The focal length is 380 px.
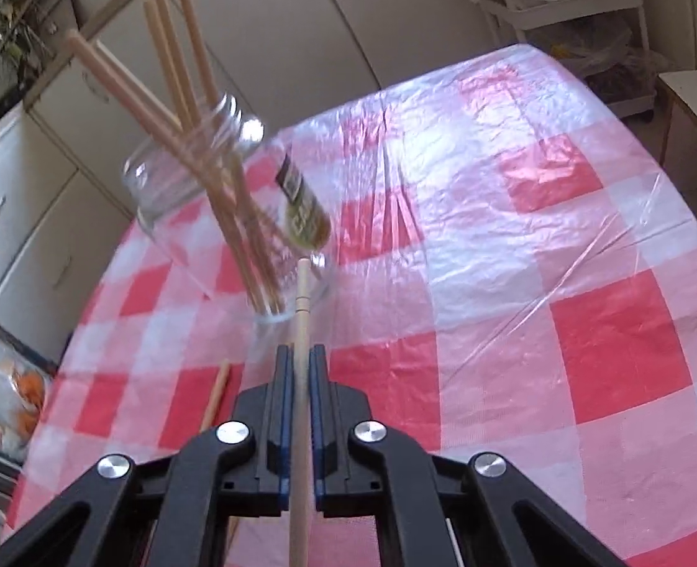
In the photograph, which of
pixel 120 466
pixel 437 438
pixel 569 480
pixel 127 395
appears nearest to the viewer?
pixel 120 466

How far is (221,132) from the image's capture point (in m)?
0.150

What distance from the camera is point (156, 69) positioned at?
2.947 feet

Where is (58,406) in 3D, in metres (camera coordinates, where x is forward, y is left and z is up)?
(0.265, 0.263, -0.119)

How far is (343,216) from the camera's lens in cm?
25.8

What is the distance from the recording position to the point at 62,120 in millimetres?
1004

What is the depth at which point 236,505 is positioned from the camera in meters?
0.064

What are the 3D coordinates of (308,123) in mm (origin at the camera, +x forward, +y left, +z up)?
(367, 38, 164)

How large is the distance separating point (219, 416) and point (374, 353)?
0.309 ft

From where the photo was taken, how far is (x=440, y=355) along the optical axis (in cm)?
16.9

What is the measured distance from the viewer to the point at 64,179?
1.107 metres

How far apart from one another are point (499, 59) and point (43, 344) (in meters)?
1.367

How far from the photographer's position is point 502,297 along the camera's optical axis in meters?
0.171

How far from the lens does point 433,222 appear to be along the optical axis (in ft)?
0.718

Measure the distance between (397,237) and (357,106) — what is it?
188mm

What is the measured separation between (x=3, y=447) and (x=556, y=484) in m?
0.962

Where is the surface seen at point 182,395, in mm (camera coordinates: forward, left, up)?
(220, 103, -72)

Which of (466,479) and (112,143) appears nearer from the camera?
(466,479)

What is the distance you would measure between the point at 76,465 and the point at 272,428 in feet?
0.819

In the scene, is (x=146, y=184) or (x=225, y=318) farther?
(x=225, y=318)

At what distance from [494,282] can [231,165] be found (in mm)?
134

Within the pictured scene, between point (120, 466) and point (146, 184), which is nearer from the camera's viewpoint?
point (120, 466)

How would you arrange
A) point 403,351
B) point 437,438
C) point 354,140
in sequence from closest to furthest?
1. point 437,438
2. point 403,351
3. point 354,140
